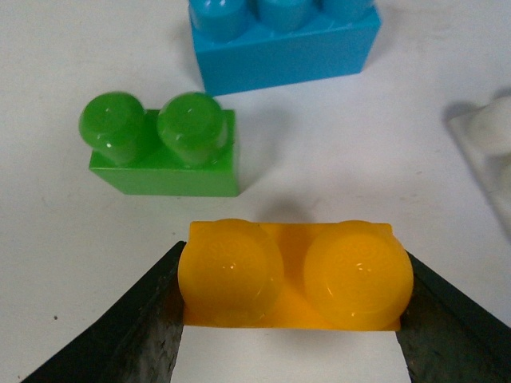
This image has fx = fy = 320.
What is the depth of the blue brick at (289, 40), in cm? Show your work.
Physical span ≈ 9.3 cm
Edges: (197, 55), (379, 26)
Span in the image = √((379 - 197)² + (55 - 26)²) = 184 px
Distance = focal length · physical span / span in the image = 320 · 9.3 / 184 = 16.2 cm
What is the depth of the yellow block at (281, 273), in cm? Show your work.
Physical span ≈ 5.8 cm
Edges: (178, 272), (412, 276)
Span in the image = √((412 - 178)² + (276 - 272)²) = 234 px
Distance = focal length · physical span / span in the image = 320 · 5.8 / 234 = 7.9 cm
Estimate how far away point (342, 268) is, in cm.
7.7
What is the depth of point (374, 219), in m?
0.166
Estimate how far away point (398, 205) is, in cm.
16.8
